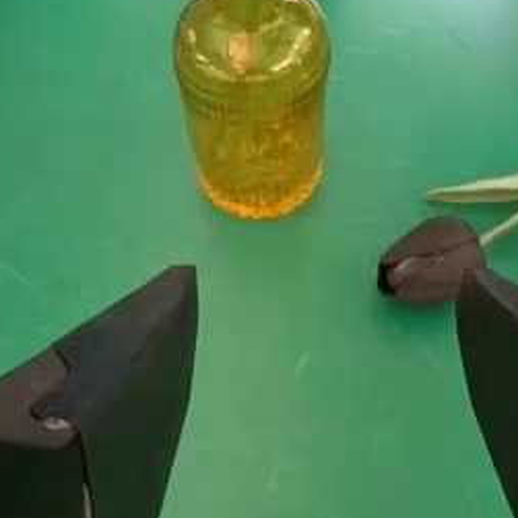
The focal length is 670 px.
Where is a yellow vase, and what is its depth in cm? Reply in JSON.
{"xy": [250, 79], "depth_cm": 24.8}
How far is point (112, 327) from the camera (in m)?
0.082
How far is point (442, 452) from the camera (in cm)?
25.5
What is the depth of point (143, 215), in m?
0.326
